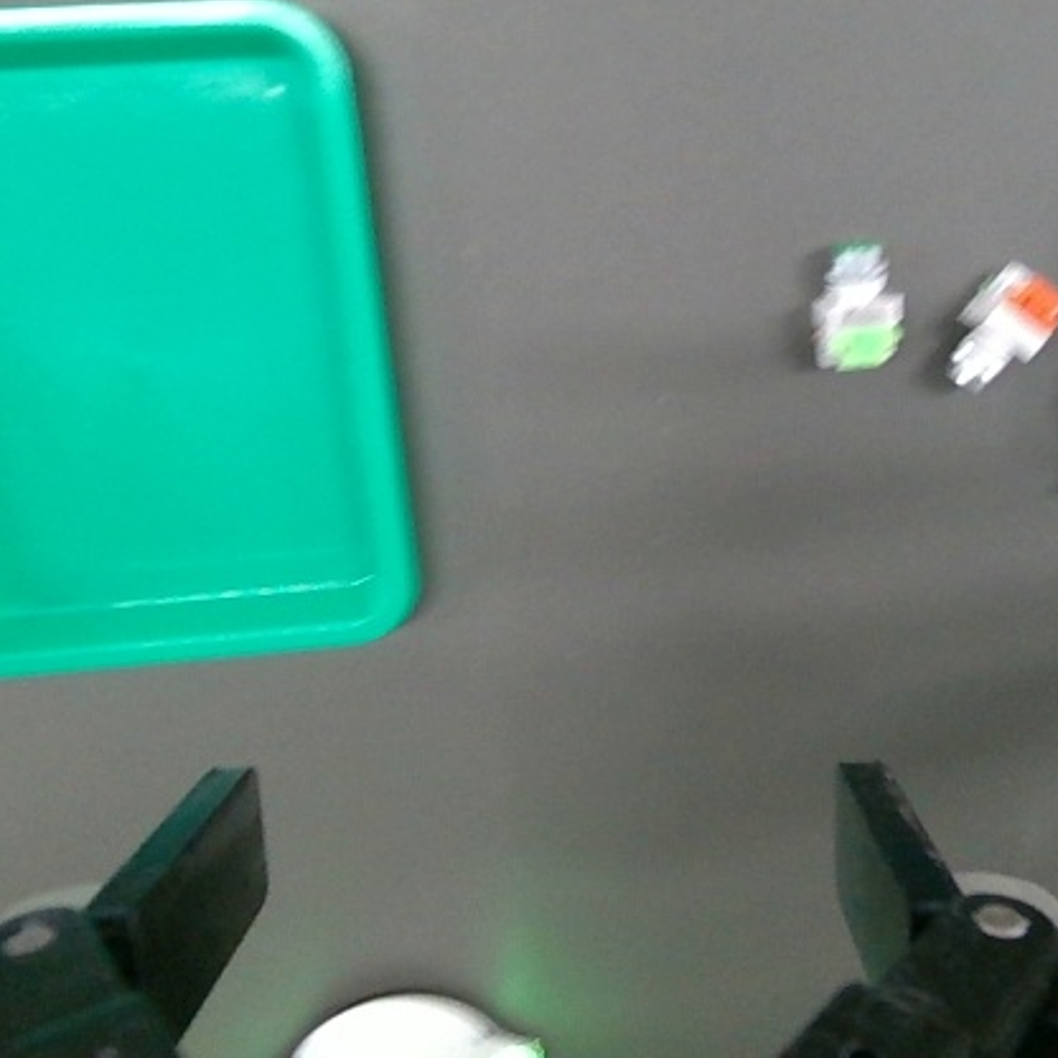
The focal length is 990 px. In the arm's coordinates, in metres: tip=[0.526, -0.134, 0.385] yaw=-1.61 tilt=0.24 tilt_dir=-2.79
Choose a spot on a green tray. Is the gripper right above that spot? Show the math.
Green tray: at (85, 255)
Going straight down, the gripper lands at: (528, 356)
Gap right in the image ~ -0.222 m
Gap up in the image ~ 0.061 m
Image right, in the arm's axes = (cos(yaw), sin(yaw)) = (cos(-1.61), sin(-1.61)) = (-0.039, -0.999)
Image up, in the arm's axes = (-sin(yaw), cos(yaw)) = (0.999, -0.039)
Move = gap right * image right + gap up * image up = -0.222 * (-0.039, -0.999) + 0.061 * (0.999, -0.039) = (0.070, 0.219) m
Goal = tip + move = (0.526, -0.134) + (0.070, 0.219) = (0.596, 0.085) m
Distance to move = sqrt(0.070**2 + 0.219**2) = 0.230 m
Lined up (within 0.02 m)? 0.230 >= 0.02, so no
